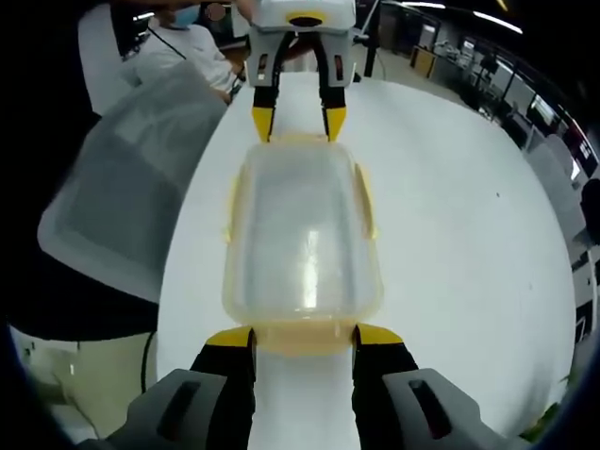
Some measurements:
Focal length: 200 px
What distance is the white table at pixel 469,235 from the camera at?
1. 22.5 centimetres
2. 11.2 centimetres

1.

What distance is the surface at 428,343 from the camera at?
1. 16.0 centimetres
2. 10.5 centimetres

1.

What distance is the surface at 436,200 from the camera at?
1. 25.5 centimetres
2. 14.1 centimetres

1.

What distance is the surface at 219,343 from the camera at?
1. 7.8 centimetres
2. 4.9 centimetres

1.

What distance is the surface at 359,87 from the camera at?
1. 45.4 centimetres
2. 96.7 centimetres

1.

